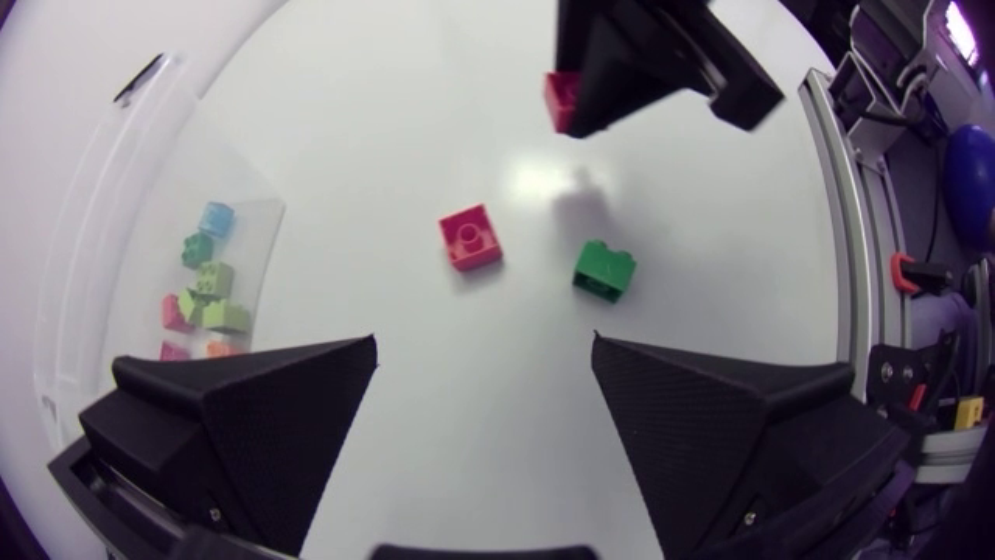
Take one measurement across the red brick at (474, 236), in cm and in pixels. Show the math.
Physical size ≈ 3.3 cm
Endpoints: (445, 248), (493, 230)
Size in pixels = sqrt((493 - 445)^2 + (248 - 230)^2) = 51 px
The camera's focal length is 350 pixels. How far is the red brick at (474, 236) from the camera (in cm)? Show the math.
Depth = focal length * physical size / size in pixels = 350 * 3.3 / 51 = 22.6 cm
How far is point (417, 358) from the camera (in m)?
0.219
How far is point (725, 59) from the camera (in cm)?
7.4
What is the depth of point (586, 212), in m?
0.232
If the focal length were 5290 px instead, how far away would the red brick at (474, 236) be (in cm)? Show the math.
Depth = focal length * physical size / size in pixels = 5290 * 3.3 / 51 = 342.3 cm
